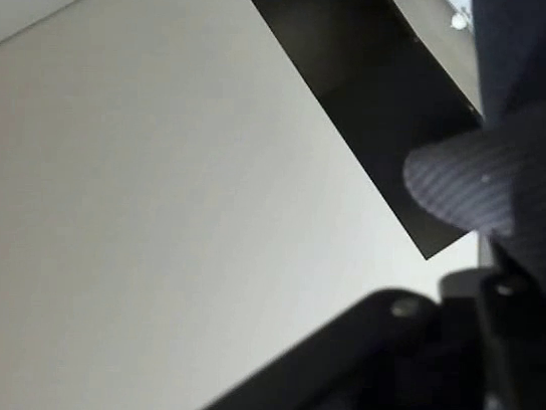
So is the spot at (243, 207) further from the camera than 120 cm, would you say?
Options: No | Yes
Yes
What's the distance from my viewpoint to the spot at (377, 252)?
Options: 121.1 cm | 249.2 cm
249.2 cm
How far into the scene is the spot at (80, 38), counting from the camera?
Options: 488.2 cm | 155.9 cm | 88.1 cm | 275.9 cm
275.9 cm
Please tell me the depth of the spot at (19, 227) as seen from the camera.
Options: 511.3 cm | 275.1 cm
275.1 cm
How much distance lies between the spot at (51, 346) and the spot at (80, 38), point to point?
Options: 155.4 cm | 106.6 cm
106.6 cm
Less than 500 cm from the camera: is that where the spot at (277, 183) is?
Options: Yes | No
Yes
